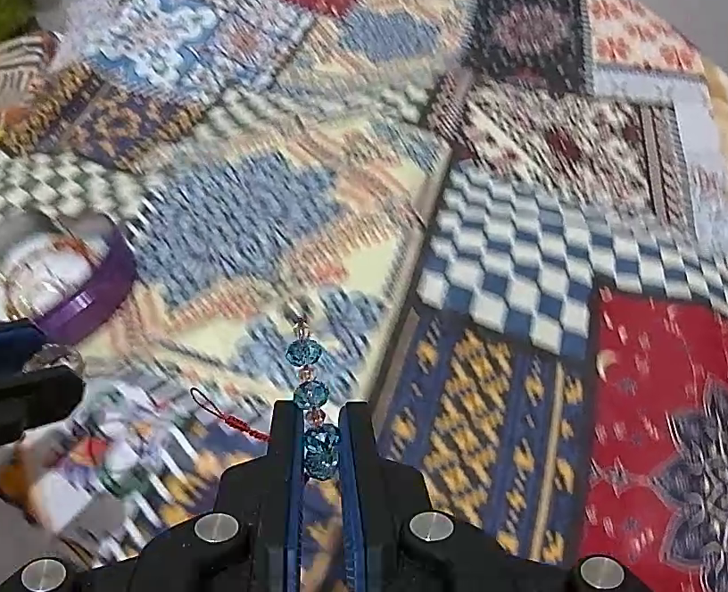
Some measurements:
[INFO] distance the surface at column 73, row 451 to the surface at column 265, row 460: 132mm
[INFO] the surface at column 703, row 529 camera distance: 176mm
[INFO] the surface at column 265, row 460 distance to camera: 99mm
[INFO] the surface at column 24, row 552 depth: 158mm
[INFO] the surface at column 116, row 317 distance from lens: 278mm
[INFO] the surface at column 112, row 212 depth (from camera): 324mm
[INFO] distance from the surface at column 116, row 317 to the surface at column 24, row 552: 147mm
